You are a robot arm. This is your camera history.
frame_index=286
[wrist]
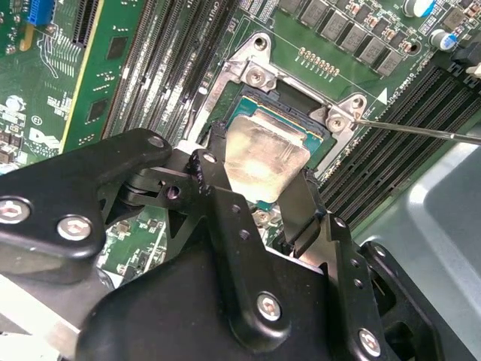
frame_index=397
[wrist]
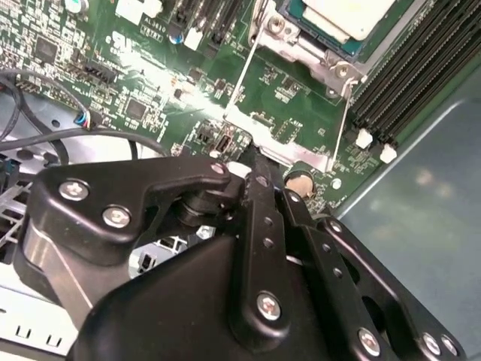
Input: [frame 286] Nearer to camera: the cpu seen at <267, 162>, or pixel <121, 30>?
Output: Pixel <121, 30>.
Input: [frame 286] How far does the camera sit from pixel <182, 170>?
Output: 10.9 cm.
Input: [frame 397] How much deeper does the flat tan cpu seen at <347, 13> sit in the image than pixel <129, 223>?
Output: 8.1 cm.
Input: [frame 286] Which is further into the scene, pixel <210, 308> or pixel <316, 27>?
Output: Pixel <316, 27>.
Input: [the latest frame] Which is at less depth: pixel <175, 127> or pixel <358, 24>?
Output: Pixel <358, 24>.
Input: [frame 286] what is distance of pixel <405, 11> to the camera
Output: 12.3 cm.
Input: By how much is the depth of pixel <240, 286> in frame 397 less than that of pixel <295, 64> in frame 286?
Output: 7.1 cm.
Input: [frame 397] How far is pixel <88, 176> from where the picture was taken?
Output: 7.6 cm.
